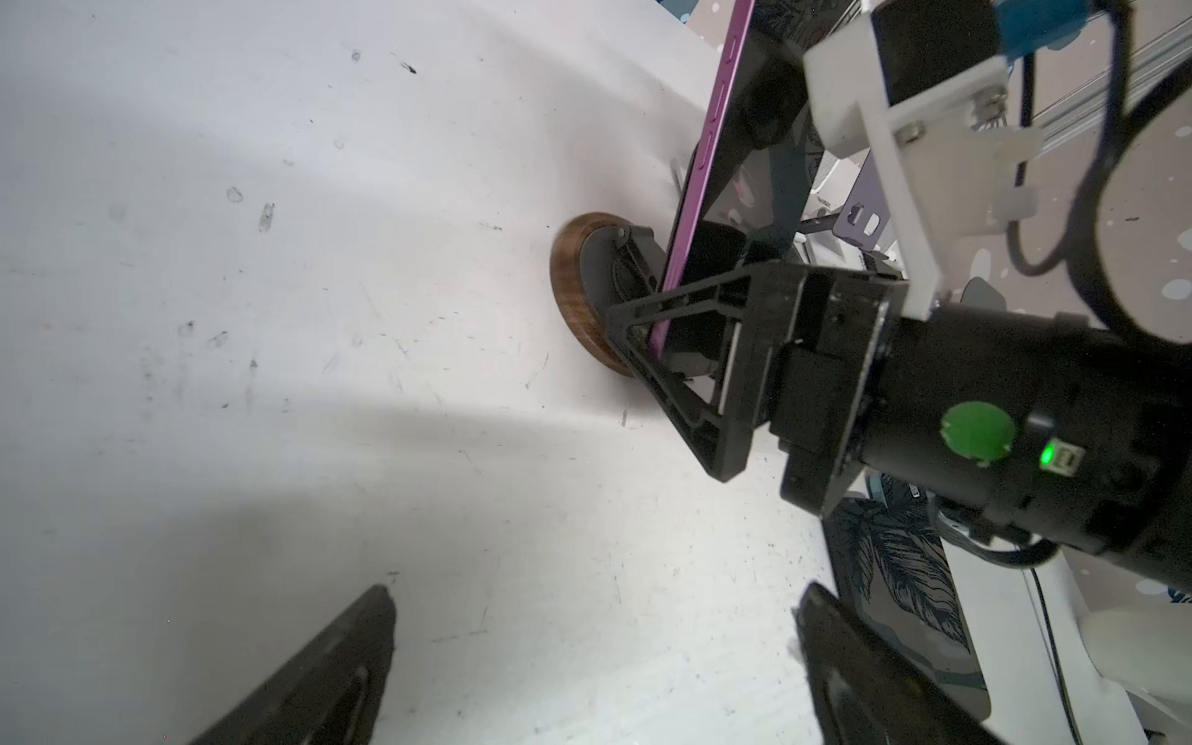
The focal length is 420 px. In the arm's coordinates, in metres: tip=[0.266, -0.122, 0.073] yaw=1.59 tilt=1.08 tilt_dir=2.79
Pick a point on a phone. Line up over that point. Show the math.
Phone: at (759, 151)
Spot straight below the gripper: (489, 603)
Offset right in the image ≈ 0.058 m
Offset up in the image ≈ 0.150 m
Image right, in the arm's axes = (cos(yaw), sin(yaw)) = (cos(1.59), sin(1.59)) = (-0.019, 1.000)
Image up, in the arm's axes = (-sin(yaw), cos(yaw)) = (-1.000, -0.019)
Move = offset right · image right + offset up · image up = 0.058 · (-0.019, 1.000) + 0.150 · (-1.000, -0.019) = (-0.151, 0.055) m
New position = tip + move = (0.266, -0.122) + (-0.151, 0.055) = (0.115, -0.067) m
Length of the move = √((-0.151)² + 0.055²) = 0.161 m
Lined up before the move (within 0.02 m)? 0.161 ≥ 0.02, so no
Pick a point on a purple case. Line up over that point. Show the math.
Purple case: at (717, 117)
Spot straight below the gripper: (489, 603)
Offset right in the image ≈ 0.033 m
Offset up in the image ≈ 0.148 m
Image right, in the arm's axes = (cos(yaw), sin(yaw)) = (cos(1.59), sin(1.59)) = (-0.019, 1.000)
Image up, in the arm's axes = (-sin(yaw), cos(yaw)) = (-1.000, -0.019)
Move = offset right · image right + offset up · image up = 0.033 · (-0.019, 1.000) + 0.148 · (-1.000, -0.019) = (-0.149, 0.030) m
New position = tip + move = (0.266, -0.122) + (-0.149, 0.030) = (0.117, -0.092) m
Length of the move = √((-0.149)² + 0.030²) = 0.152 m
Lined up before the move (within 0.02 m)? 0.152 ≥ 0.02, so no
